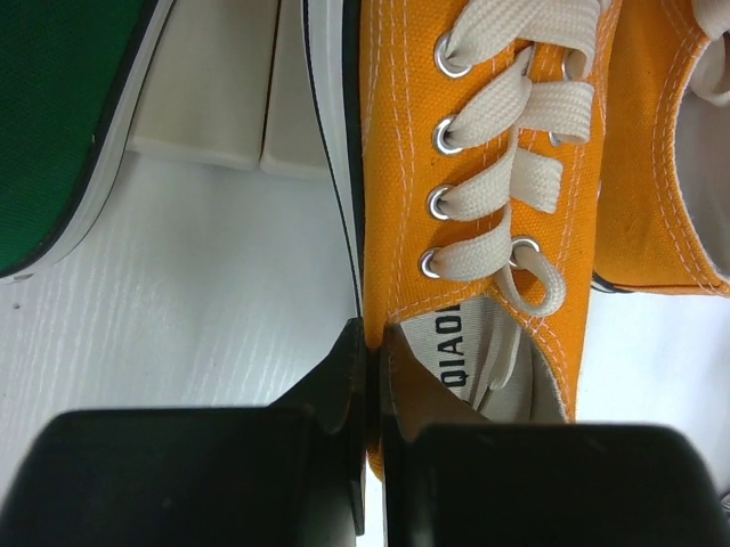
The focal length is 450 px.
Which is the more faraway one, the point at (621,250) or the point at (42,132)?
the point at (621,250)
What's the length of the vector from the point at (412,27) to the point at (494,361)? Round it.
roughly 9 cm
Roughly how much farther back than the point at (343,499) is the point at (412,27)? Round it.
Close to 3 cm.
Would you say the orange shoe at (479,149) or the point at (562,483) is farther from the camera?
It's the orange shoe at (479,149).
Tell me if the point at (494,361) is beyond 9 cm from the camera. True or false?
True
What's the camera depth reading for the point at (567,366)? Round it.
The point at (567,366) sits about 13 cm away.
Compute the norm of the vector from the orange shoe at (479,149) to the point at (343,499). Round it.
That's roughly 8 cm.
